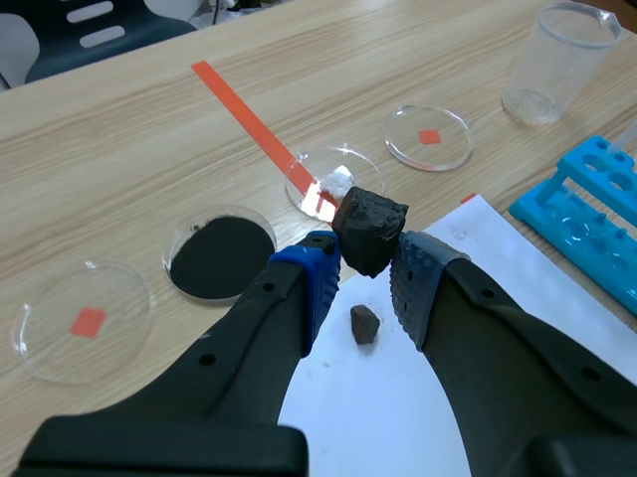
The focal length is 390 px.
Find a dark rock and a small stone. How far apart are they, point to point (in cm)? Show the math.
Dark rock: at (369, 231), depth: about 13.3 cm
Small stone: at (363, 323), depth: about 26.6 cm
Difference across the image: about 5.9 cm
Depth difference = 26.6 - 13.3 = 13.3 cm
Total distance = sqrt(difference across the image^2 + depth difference^2) = sqrt(5.9^2 + 13.3^2) = 14.5 cm
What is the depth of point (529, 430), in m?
0.078
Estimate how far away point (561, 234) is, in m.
0.323
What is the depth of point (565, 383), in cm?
7.0
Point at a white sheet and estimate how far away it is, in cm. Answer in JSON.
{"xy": [342, 383], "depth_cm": 26.1}
